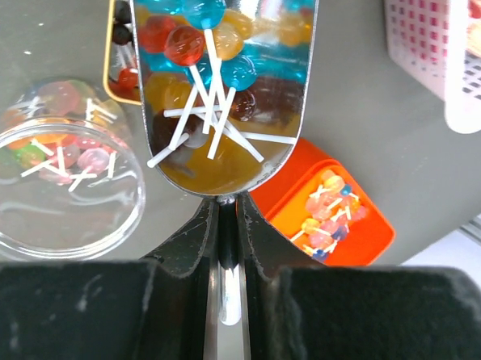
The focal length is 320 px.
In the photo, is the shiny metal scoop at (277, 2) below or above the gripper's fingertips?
above
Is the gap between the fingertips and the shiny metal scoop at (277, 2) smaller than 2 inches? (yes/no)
no
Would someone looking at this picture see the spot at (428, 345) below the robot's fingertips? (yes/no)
yes
